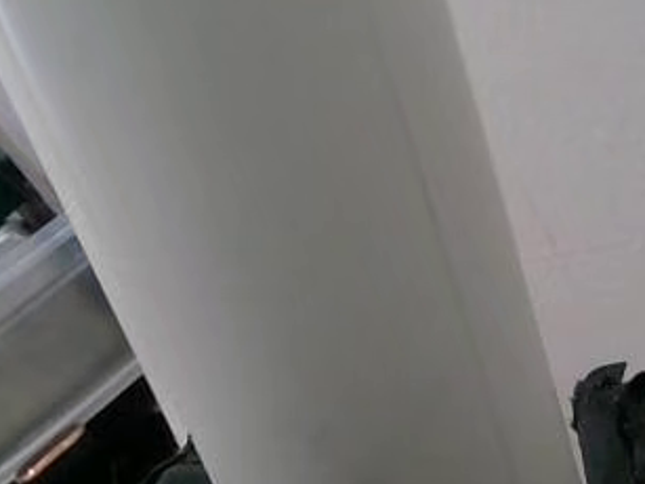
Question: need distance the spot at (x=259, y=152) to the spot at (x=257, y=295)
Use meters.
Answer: That's roughly 0.009 meters.

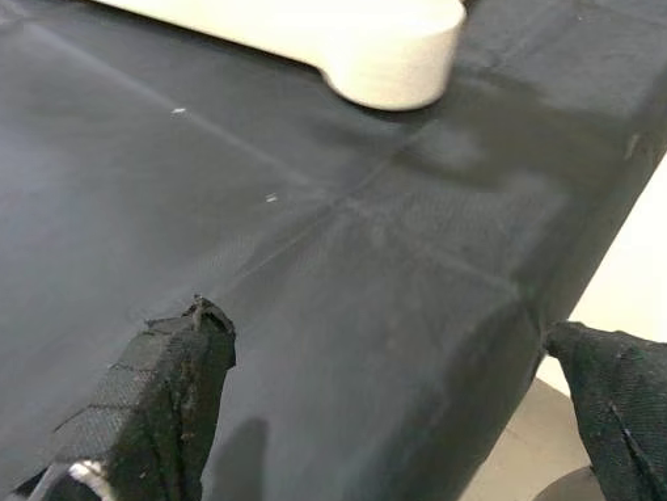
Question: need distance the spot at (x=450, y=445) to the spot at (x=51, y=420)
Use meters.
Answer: That's roughly 0.117 meters.

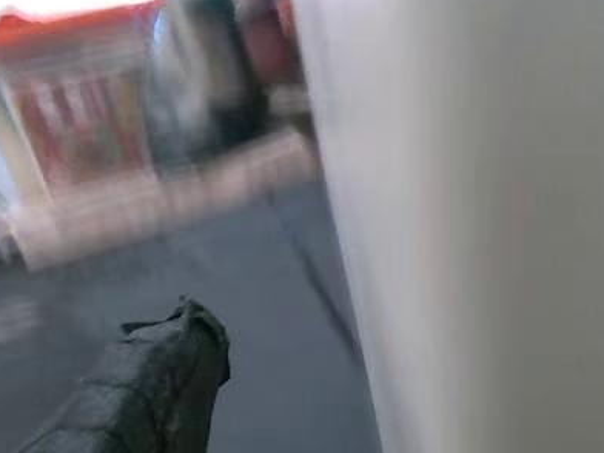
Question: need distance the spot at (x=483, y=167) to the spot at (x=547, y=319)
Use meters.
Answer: That's roughly 0.032 meters.

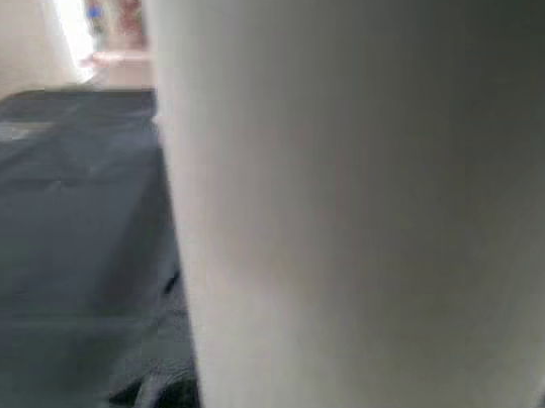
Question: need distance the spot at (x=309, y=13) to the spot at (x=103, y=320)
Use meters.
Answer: That's roughly 0.248 meters.

